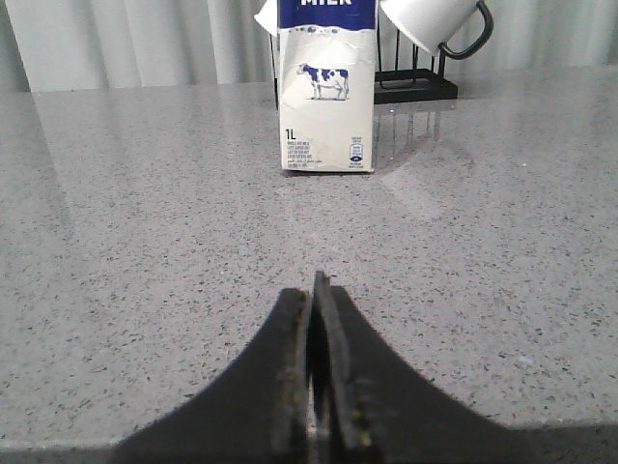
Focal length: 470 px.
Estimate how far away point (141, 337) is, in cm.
22.4
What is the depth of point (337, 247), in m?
0.29
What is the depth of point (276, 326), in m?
0.10
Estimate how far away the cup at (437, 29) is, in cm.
51.6
